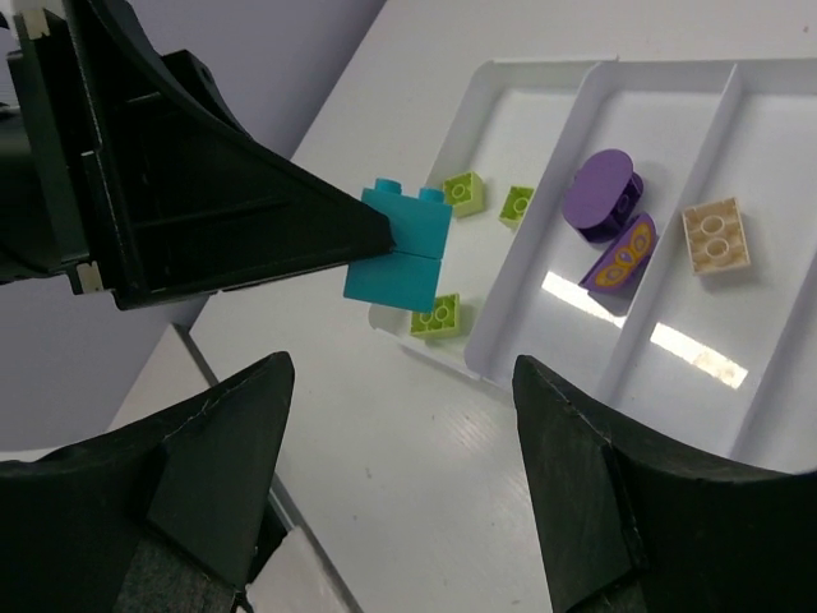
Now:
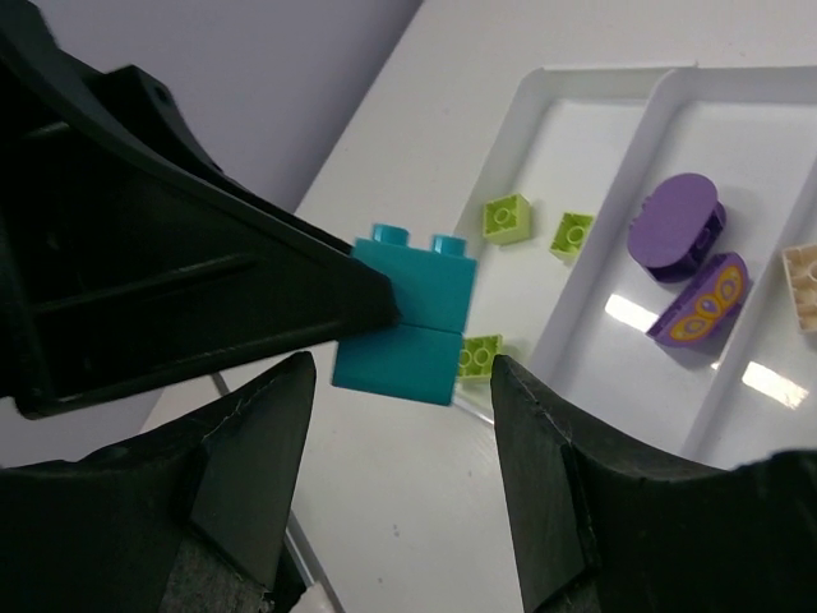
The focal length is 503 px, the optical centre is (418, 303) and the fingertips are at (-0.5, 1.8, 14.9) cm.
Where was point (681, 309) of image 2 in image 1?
[603, 261]
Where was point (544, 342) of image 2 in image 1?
[493, 297]
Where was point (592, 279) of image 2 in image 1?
[536, 243]
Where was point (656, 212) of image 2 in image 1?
[585, 182]
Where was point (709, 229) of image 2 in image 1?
[628, 196]
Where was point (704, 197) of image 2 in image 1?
[623, 169]
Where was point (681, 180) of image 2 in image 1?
[604, 155]
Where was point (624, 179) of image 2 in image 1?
[560, 156]
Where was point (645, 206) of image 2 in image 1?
[576, 178]
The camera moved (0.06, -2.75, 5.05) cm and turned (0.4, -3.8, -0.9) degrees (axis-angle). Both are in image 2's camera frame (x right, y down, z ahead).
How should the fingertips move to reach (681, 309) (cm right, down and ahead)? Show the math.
In image 1: (603, 261)
Lens distortion: small
With the camera's turn undone = (603, 261) rotated by (-0.4, 3.8, 0.9) degrees = (642, 267)
Shift in y = 267 - 309 = -42 px
Pixels from centre = 267 - 303 = -36 px
Depth = (focal length * move down - pixels from centre * move ahead) / shift = (503 * (-2.75) - (-36) * 5.05) / (-42) = (-1383.25 - (-181.8)) / (-42) = -1201.45 / (-42) = 28.6 cm
Right of the camera: about 15.1 cm
Down from the camera: about 0.3 cm
From the fingertips = (right, down, depth) - fingertips = (15.1, 0.3, 28.6) - (-0.5, 1.8, 14.9) = (15.6, -1.5, 13.7) cm
Would closing now pinch that exact spot? no
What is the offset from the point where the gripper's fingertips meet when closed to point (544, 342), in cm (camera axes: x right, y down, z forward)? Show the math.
In image 1: (493, 297)
Lens distortion: small
With the camera's turn undone = (493, 297) rotated by (-0.4, 3.8, 0.9) degrees = (528, 302)
Shift in y = 302 - 342 = -40 px
Pixels from centre = 302 - 303 = -1 px
Depth = (focal length * move down - pixels from centre * move ahead) / shift = (503 * (-2.75) - (-1) * 5.05) / (-40) = (-1383.25 - (-5.05)) / (-40) = -1378.2 / (-40) = 34.5 cm
Right of the camera = (x - centre x) * depth / focal length = (544 - 418) * 34.5 / 503 = 8.6 cm
Down from the camera = (y - centre y) * depth / focal length = (342 - 303) * 34.5 / 503 = 2.7 cm
From the fingertips = (right, down, depth) - fingertips = (8.6, 2.7, 34.5) - (-0.5, 1.8, 14.9) = (9.1, 0.9, 19.6) cm
Would closing now pinch that exact spot? no
